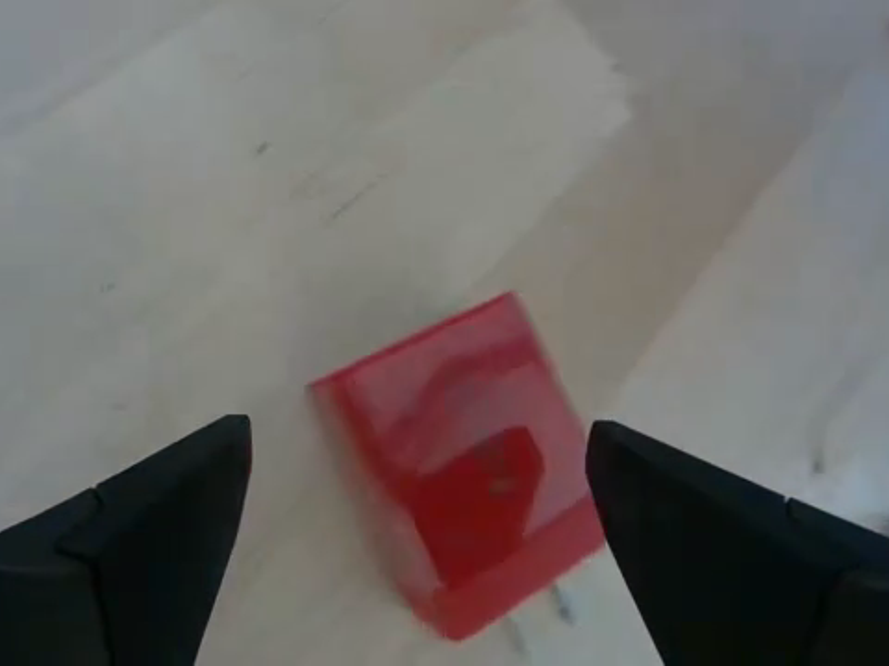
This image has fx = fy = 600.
how far left or right do the fingers have to go to be in line with the red block @ [449, 409]
Give it in meters.
=> 0.007 m to the right
How far should the end effector advance along its axis to be level with the red block @ [449, 409] in meters?
=> 0.009 m
